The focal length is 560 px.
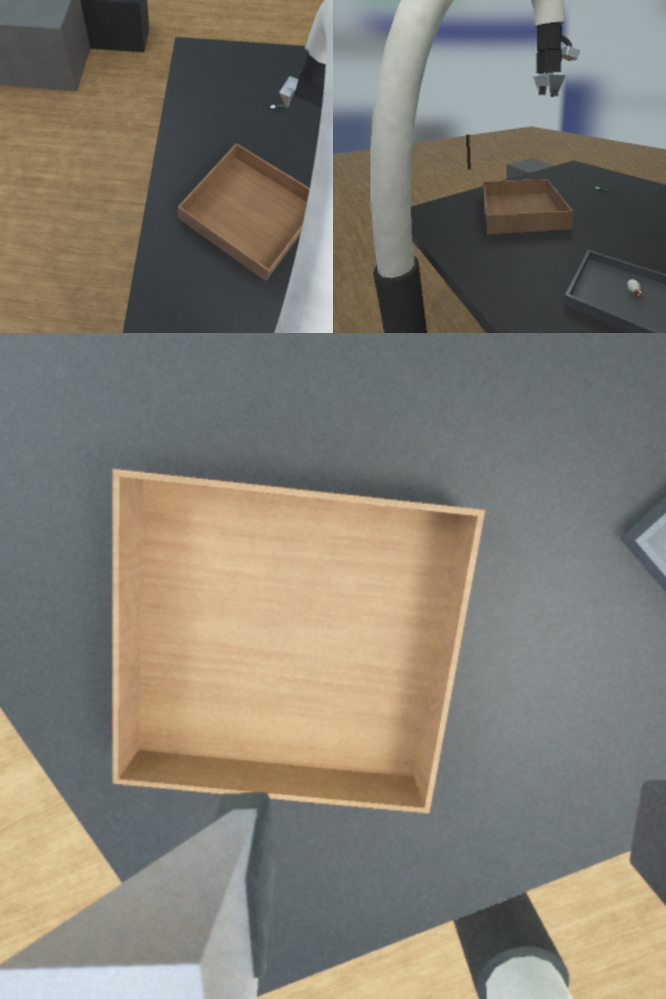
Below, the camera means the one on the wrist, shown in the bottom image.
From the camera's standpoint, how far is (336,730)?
47.7 cm

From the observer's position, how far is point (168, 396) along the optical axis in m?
0.402

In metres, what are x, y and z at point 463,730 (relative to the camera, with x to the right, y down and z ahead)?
(0.113, 0.056, 0.483)

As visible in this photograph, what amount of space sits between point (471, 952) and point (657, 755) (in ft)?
0.870

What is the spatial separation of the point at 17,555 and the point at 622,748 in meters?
0.529

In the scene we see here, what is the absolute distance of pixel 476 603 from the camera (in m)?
0.452

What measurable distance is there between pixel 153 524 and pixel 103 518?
40 millimetres

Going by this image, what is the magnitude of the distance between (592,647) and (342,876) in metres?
0.301

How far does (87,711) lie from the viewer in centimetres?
46.9

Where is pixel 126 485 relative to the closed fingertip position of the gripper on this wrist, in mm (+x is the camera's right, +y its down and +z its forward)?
(-165, -156, 275)

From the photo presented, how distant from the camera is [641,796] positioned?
103 mm

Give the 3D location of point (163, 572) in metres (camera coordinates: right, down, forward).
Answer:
(-0.134, -0.074, 0.434)

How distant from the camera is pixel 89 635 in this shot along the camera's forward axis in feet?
1.478

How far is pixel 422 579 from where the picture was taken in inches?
17.40

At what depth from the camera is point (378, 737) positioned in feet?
1.574

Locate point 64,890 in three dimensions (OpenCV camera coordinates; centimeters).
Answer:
(-67.1, 56.0, 136.8)

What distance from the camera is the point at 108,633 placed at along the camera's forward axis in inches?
17.73

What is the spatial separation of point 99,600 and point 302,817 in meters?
0.257

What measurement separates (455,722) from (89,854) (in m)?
1.183
